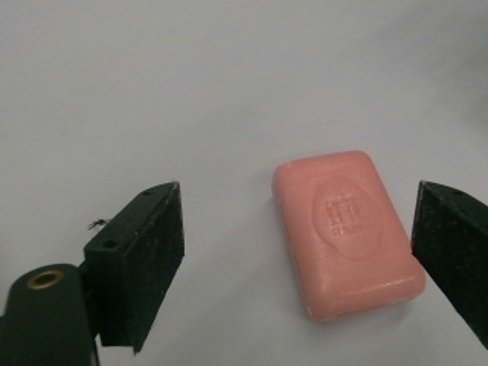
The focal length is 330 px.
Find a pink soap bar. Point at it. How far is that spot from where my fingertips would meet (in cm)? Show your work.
Where the fingertips would meet: at (292, 205), depth: about 11.4 cm
Pink soap bar: at (362, 275), depth: about 13.7 cm
Ahead = object depth - fingertip depth = 13.7 - 11.4 = 2.3 cm
Right of the fingertips: about 3.1 cm
Down from the fingertips: about 3.1 cm
Distance = sqrt(ahead^2 + right^2 + down^2) = sqrt(2.3^2 + 3.1^2 + 3.1^2) = 5.0 cm
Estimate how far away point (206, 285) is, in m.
0.159
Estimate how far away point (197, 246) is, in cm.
17.0
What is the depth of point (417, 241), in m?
0.097
